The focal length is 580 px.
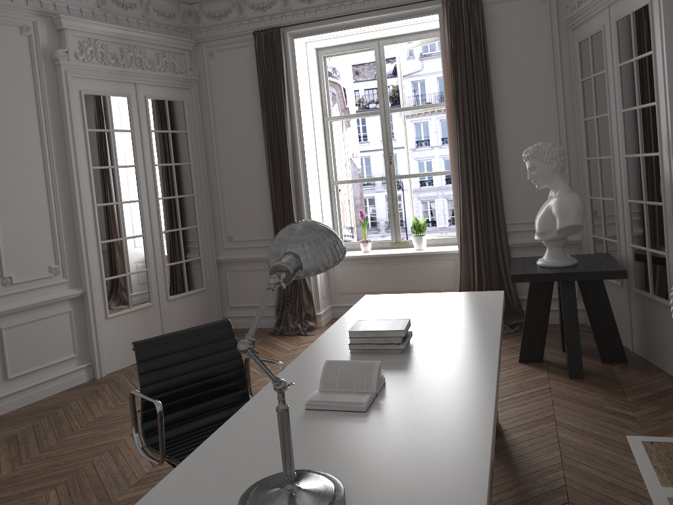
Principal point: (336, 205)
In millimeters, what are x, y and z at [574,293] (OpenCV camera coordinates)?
(1681, 624, 4110)

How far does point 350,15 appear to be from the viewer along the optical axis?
568 centimetres

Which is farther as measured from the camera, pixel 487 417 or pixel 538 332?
pixel 538 332

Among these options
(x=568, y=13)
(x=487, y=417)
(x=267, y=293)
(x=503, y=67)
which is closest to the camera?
(x=267, y=293)

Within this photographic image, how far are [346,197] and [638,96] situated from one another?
5.81 m

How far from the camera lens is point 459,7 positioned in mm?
5369

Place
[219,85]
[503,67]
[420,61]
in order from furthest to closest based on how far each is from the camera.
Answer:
[420,61]
[219,85]
[503,67]

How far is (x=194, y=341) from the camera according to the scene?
2674mm

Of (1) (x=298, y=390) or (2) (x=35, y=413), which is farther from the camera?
(2) (x=35, y=413)

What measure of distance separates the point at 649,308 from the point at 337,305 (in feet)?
10.4

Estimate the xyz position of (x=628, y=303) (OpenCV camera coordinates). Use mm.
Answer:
(2240, 752, 4455)

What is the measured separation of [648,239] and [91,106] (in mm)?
4643

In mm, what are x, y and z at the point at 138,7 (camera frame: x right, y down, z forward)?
(-1942, -1937, 5694)

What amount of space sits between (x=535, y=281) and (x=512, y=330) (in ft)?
4.52

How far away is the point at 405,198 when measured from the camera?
9.33m

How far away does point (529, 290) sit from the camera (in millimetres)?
4409

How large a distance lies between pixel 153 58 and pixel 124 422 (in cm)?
344

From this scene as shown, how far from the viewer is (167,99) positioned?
590 cm

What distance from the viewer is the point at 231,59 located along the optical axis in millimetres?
6198

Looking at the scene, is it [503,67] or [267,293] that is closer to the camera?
[267,293]

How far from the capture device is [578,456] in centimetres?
301

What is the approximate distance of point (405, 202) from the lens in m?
9.33

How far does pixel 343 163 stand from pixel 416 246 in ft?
11.5
